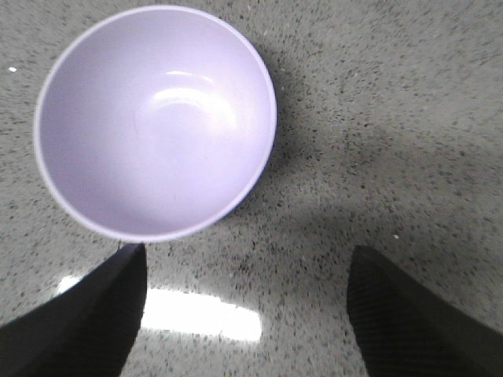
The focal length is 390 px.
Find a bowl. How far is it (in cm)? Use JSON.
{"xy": [156, 111], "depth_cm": 26.9}
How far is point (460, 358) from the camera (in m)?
0.065
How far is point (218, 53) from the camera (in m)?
0.244
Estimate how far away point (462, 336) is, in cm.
7.2
